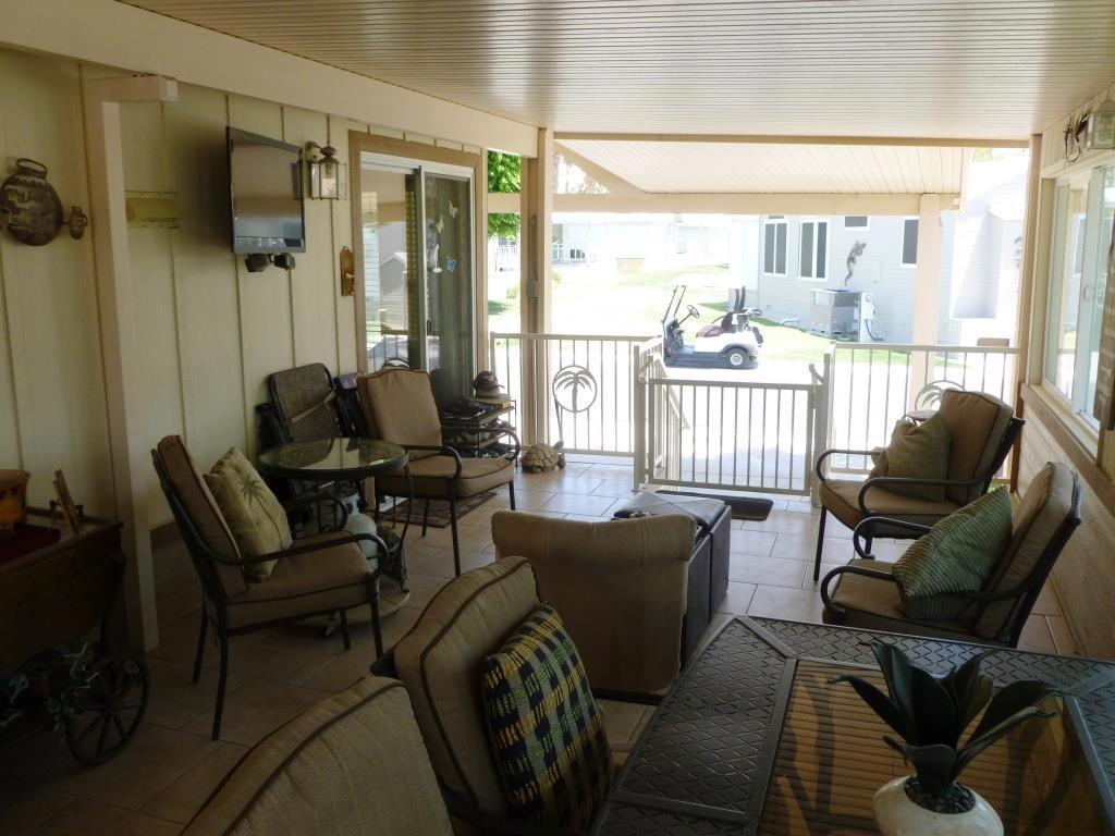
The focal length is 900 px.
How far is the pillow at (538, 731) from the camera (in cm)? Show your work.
Edge pixels: (525, 616), (586, 830)
Actual size ≈ 47.1 cm
Size in the image = √((586 - 525)² + (830 - 616)²) = 223 px
Depth = focal length · actual size / size in the image = 900 · 47.1 / 223 = 190.1 cm
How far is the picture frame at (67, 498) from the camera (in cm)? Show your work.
Edge pixels: (54, 471), (78, 532)
Actual size ≈ 20.5 cm
Size in the image = √((78 - 54)² + (532 - 471)²) = 66 px
Depth = focal length · actual size / size in the image = 900 · 20.5 / 66 = 279.5 cm
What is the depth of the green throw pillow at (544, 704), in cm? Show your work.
Edge pixels: (523, 619), (581, 831)
Actual size ≈ 46.6 cm
Size in the image = √((581 - 523)² + (831 - 619)²) = 220 px
Depth = focal length · actual size / size in the image = 900 · 46.6 / 220 = 190.6 cm
